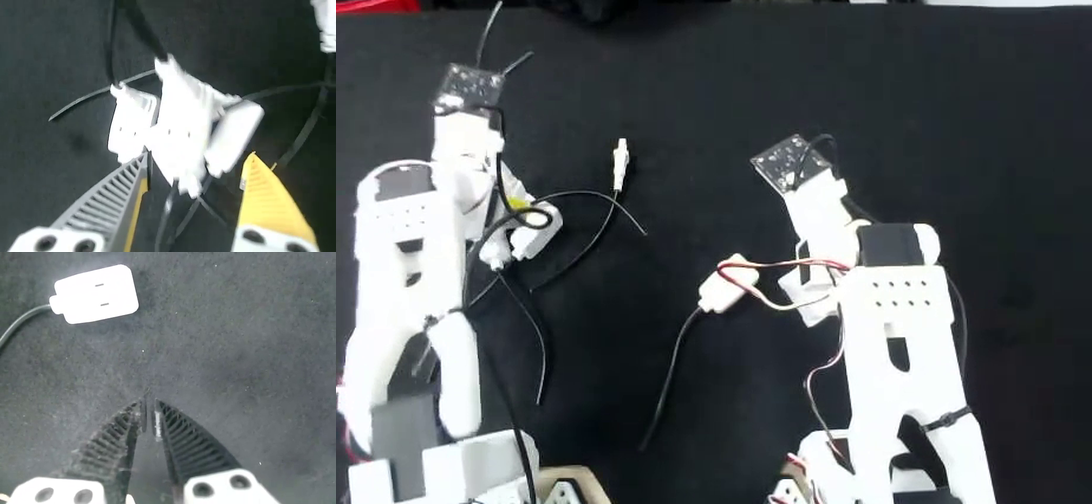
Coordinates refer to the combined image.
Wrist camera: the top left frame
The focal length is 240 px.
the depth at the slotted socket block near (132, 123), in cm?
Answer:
17.6 cm
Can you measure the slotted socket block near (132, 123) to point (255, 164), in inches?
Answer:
3.6 in
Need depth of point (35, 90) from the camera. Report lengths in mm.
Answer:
216 mm
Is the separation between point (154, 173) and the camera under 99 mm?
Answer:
no
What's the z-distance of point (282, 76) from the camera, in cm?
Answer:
18.0 cm
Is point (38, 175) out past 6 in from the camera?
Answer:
yes
